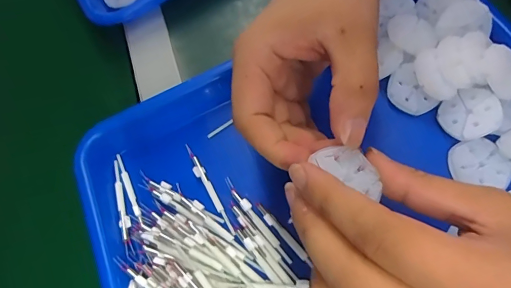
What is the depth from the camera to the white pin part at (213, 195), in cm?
27.9
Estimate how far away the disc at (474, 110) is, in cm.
25.9
